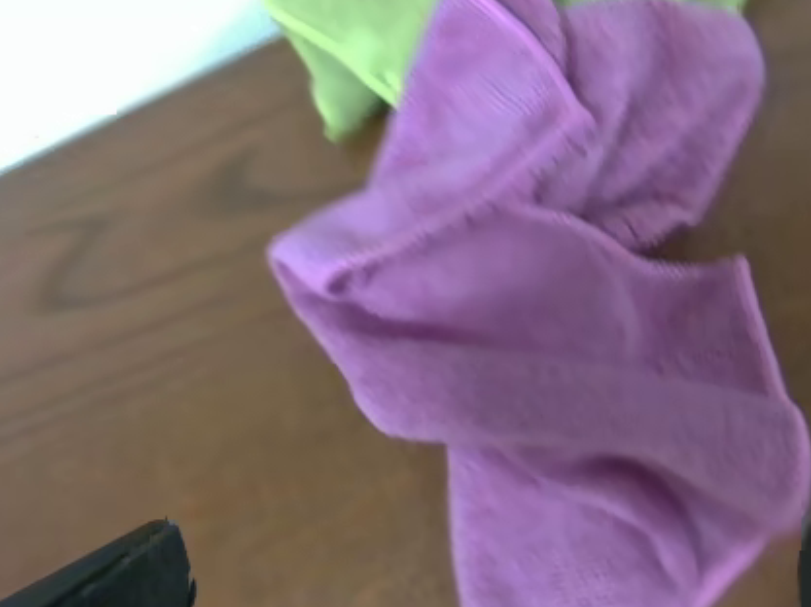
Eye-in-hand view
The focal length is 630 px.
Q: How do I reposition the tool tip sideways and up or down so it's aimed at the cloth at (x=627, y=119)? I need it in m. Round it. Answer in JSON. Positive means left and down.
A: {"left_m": -0.05, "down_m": -0.05}
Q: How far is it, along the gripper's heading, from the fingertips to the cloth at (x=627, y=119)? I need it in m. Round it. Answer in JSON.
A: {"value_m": 0.15}
